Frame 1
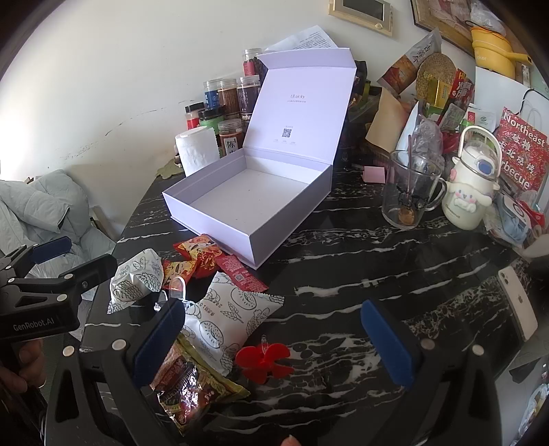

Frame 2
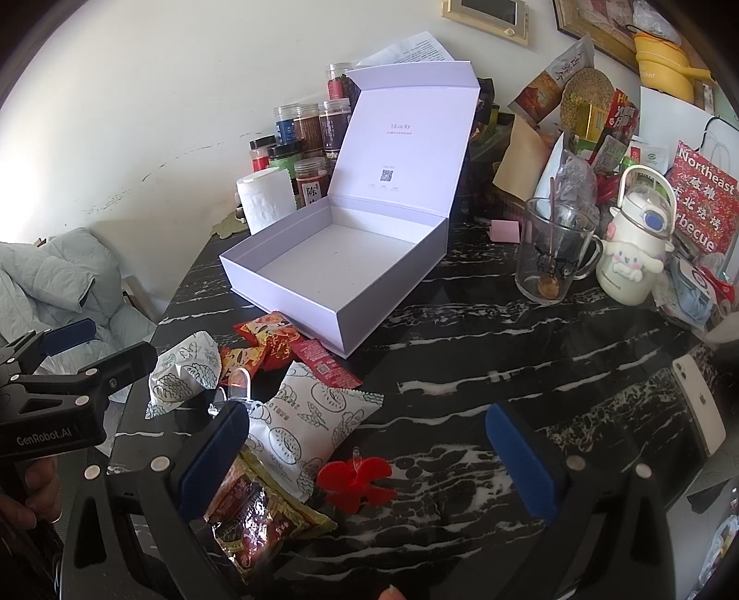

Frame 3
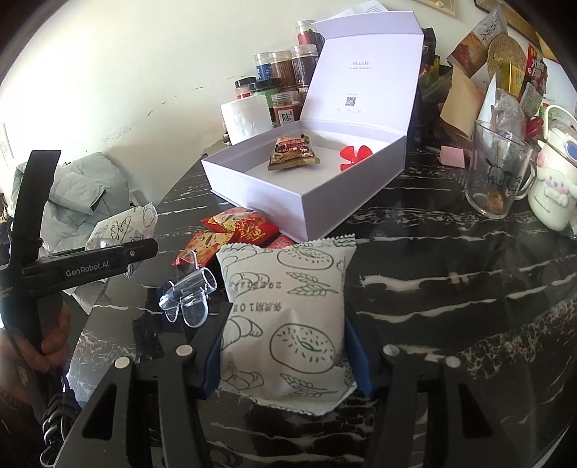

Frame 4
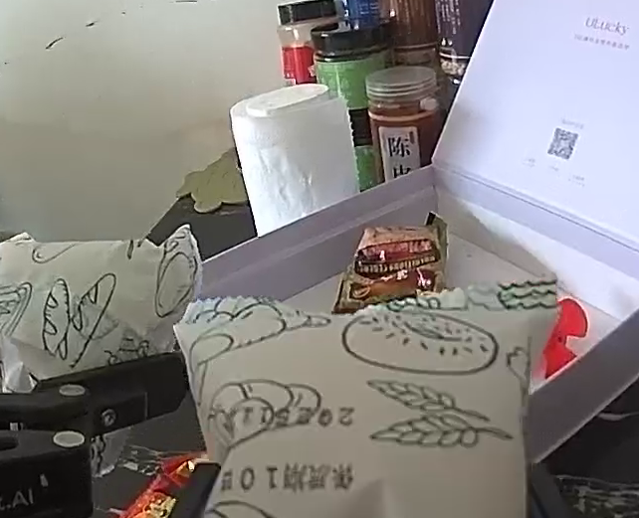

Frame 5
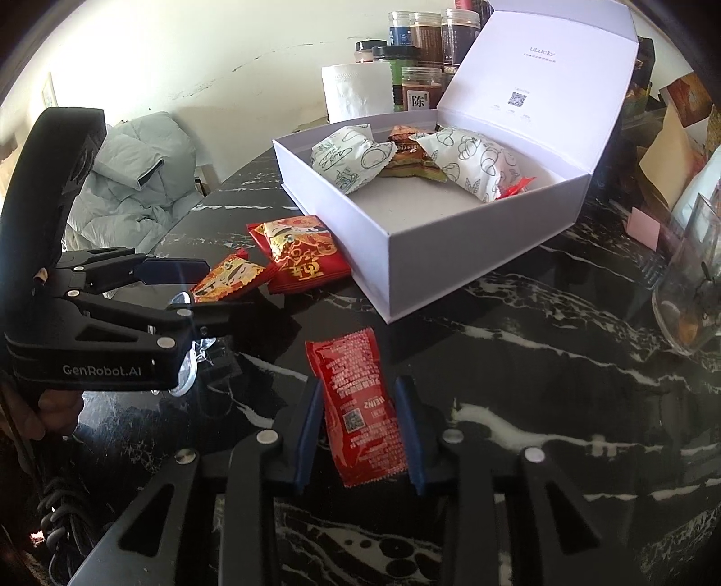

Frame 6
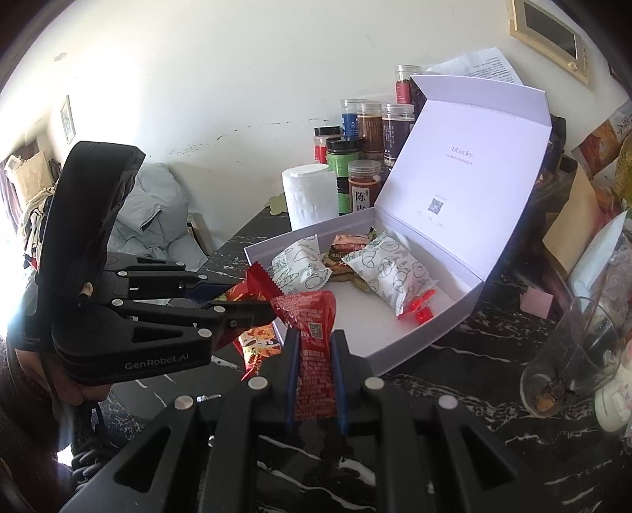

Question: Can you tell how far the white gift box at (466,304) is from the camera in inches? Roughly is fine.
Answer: Approx. 9 in

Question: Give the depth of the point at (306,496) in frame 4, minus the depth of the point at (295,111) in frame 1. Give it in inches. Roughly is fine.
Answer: -11 in

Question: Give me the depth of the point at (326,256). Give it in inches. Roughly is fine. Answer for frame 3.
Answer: Approx. 4 in

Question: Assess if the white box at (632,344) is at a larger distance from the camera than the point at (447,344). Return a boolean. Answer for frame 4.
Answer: True

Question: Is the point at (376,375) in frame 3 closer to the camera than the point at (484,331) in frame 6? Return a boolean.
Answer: True

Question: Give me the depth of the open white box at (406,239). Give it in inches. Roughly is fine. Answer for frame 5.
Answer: Approx. 5 in

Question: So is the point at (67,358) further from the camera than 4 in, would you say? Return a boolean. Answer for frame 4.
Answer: True

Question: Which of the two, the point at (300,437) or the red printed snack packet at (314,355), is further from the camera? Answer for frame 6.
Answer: The point at (300,437)

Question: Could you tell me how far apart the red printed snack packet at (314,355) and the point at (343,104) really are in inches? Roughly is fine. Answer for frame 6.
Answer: Approx. 20 in

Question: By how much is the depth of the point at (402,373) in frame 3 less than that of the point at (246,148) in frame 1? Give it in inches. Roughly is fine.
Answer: 16 in

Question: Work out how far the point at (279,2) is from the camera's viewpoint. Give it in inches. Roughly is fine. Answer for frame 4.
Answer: Approx. 25 in

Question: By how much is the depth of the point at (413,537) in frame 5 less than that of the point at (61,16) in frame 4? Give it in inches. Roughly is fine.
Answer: 24 in

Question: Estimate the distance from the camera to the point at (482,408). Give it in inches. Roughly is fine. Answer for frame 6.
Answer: Approx. 7 in

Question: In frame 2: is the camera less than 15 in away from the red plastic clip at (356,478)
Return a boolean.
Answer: True

